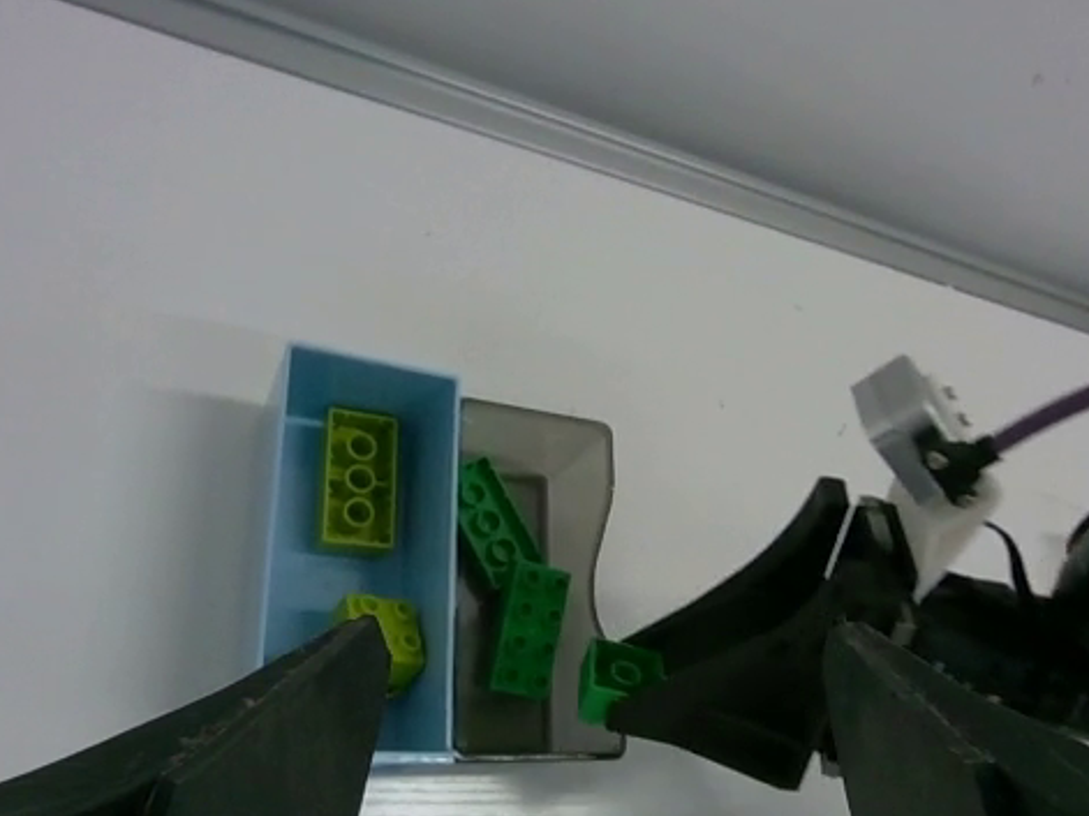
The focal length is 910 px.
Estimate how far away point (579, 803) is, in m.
0.446
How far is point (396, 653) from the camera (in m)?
0.376
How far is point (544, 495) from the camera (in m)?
0.489
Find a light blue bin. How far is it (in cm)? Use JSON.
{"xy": [306, 581], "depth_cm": 40.9}
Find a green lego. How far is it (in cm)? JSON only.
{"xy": [359, 491], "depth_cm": 41.2}
